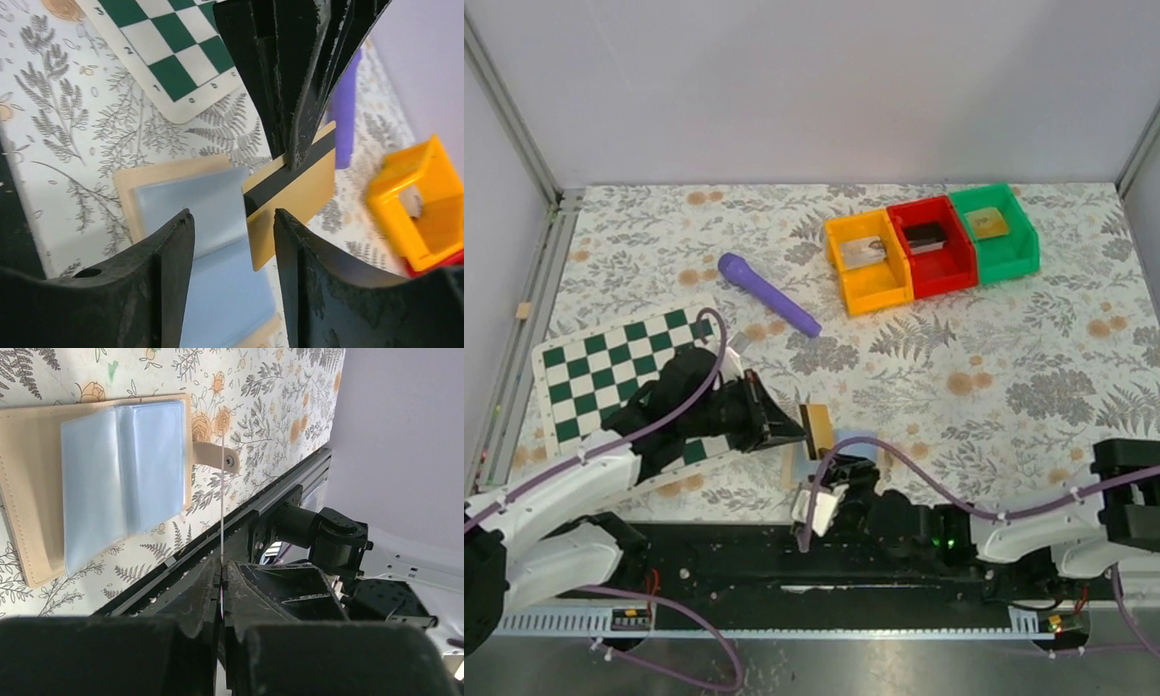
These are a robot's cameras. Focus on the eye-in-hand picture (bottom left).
would 1.5 cm of forward travel leave the gripper short of the tan card holder at x=25, y=493
Answer yes or no. -> Yes.
Please say if the tan card holder at x=25, y=493 is on the left or right of the tool. -> Left.
